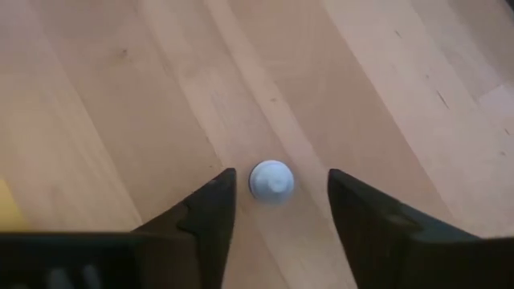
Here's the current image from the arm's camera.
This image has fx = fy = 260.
A gripper closing on the small white-capped bottle needs an opening of about 23 mm.
